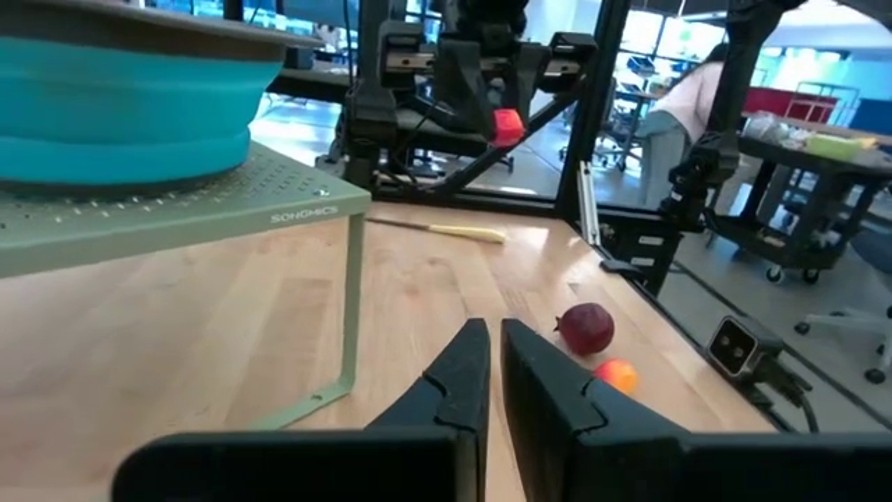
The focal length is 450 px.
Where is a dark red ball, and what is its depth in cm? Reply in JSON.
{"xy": [583, 326], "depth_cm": 41.0}
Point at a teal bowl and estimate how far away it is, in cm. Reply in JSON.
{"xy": [134, 84], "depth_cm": 17.1}
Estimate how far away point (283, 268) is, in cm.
48.8
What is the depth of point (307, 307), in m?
0.427
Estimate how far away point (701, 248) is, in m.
3.705
